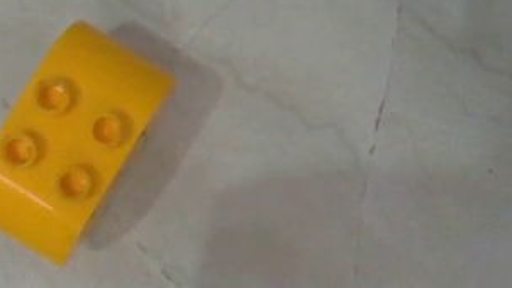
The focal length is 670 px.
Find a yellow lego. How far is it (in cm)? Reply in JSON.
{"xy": [63, 146], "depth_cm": 16.9}
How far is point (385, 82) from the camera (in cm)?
21.5
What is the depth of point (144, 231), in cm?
21.1
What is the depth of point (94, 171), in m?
0.17
